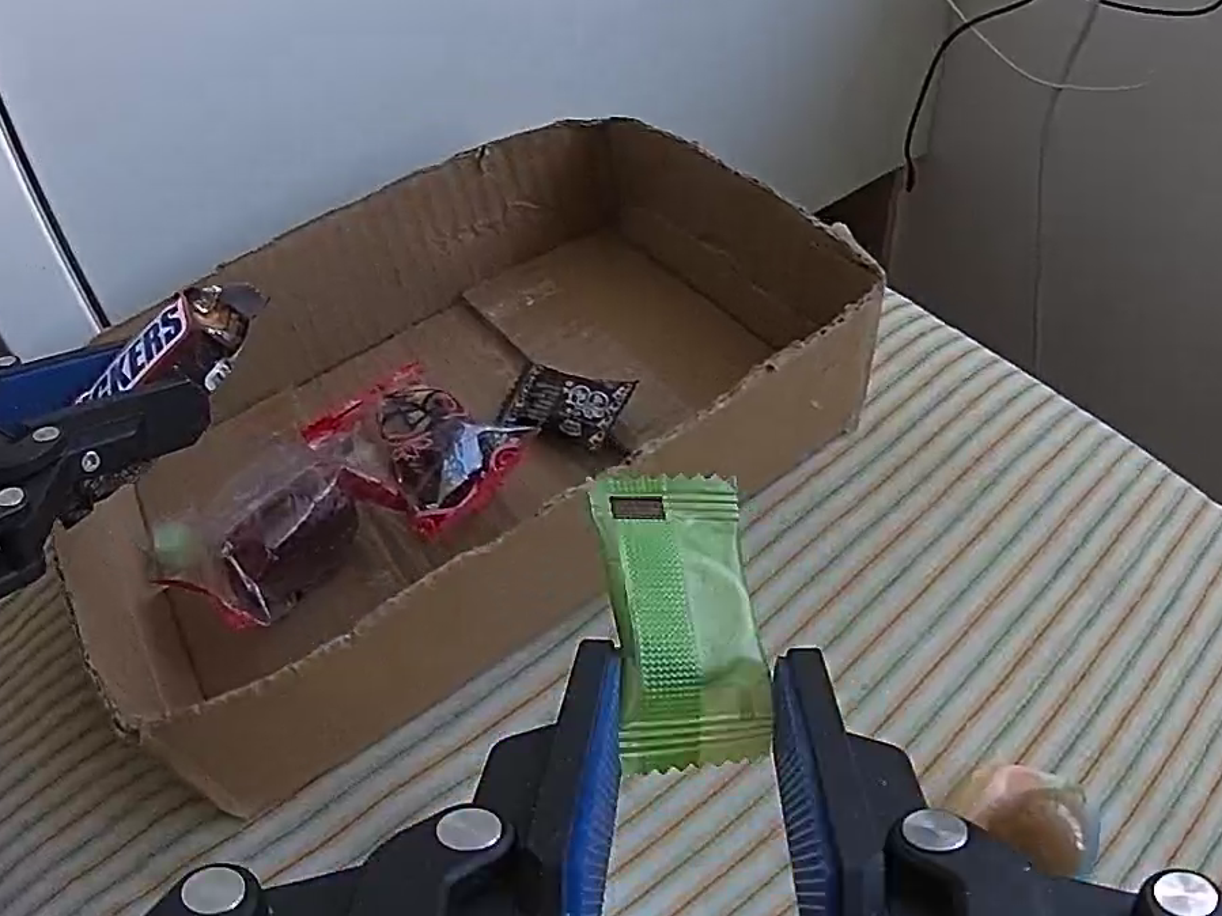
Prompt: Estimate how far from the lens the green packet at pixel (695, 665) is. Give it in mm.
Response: 124

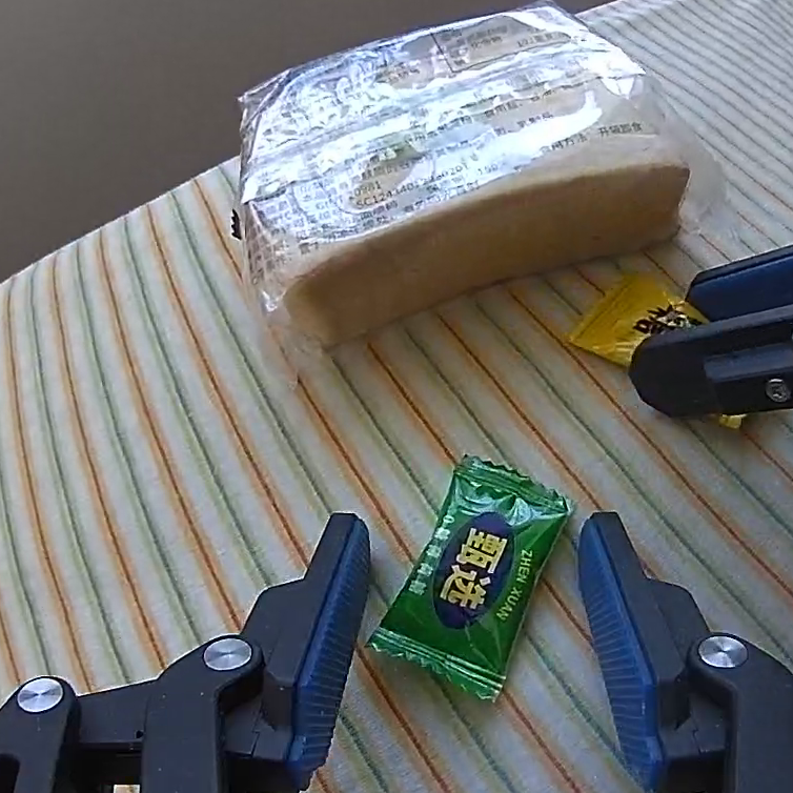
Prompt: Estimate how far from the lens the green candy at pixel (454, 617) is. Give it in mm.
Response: 113

